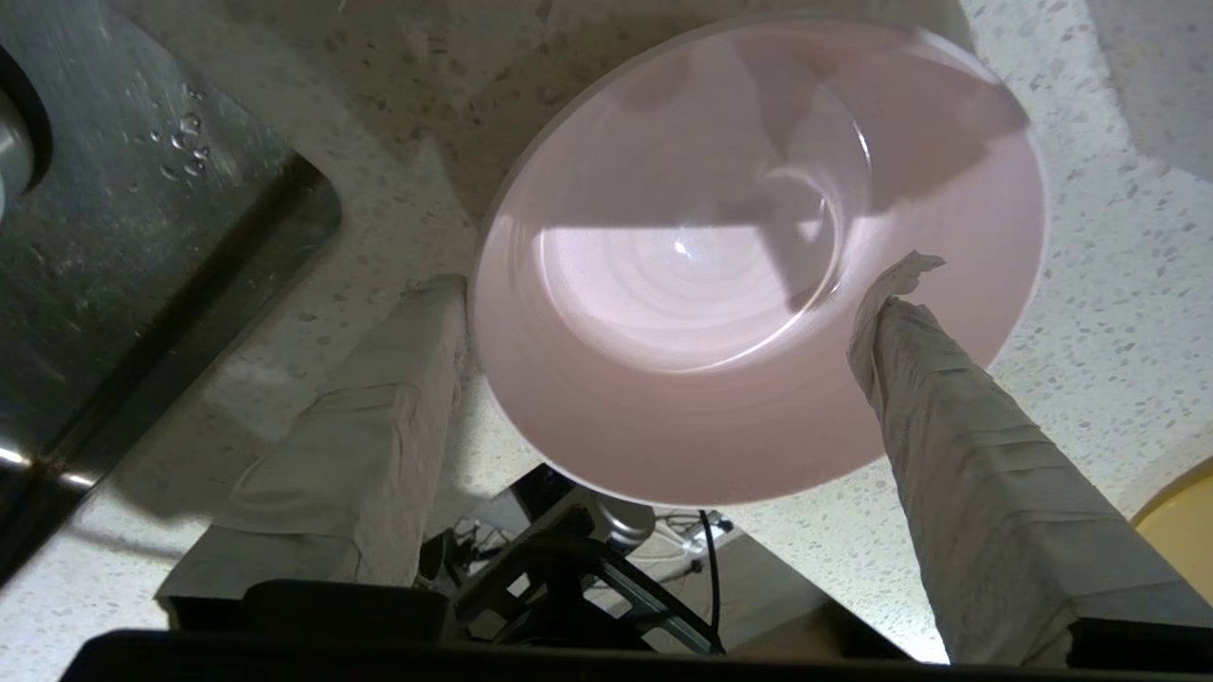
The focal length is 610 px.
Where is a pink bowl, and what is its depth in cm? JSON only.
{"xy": [749, 256], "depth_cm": 16.9}
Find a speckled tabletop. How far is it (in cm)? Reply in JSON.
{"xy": [1118, 285], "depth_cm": 19.2}
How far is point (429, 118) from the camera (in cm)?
14.4
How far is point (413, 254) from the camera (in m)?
0.165
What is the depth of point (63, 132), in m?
0.342
